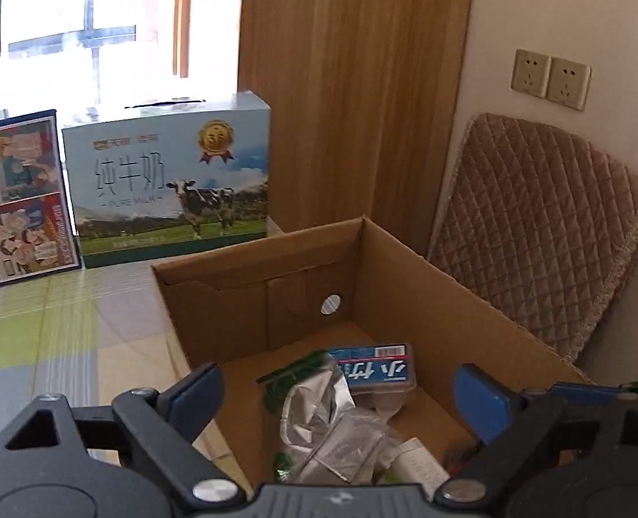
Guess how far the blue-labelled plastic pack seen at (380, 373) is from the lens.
13.6 inches
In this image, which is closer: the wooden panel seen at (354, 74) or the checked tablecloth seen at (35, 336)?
The checked tablecloth
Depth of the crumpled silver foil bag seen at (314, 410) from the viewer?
11.9 inches
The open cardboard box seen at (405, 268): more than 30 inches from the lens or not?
Nope
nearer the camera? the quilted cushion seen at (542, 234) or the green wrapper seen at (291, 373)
The green wrapper
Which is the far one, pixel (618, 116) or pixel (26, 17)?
Pixel (26, 17)
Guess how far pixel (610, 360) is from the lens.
25.3 inches
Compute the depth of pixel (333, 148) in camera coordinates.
29.9 inches
